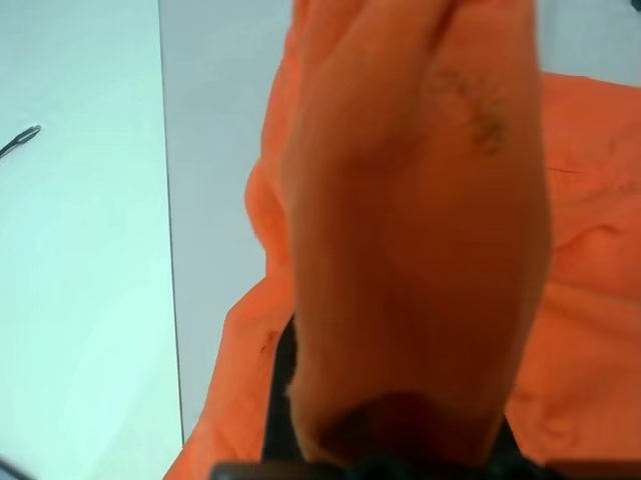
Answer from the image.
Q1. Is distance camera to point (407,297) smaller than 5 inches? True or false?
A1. True.

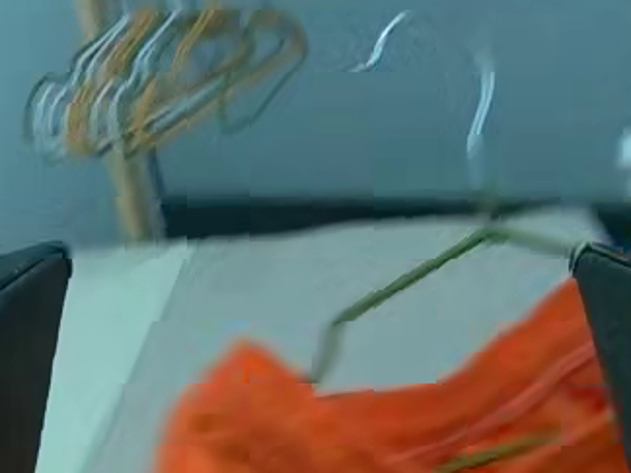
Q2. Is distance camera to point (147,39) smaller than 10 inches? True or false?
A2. False.

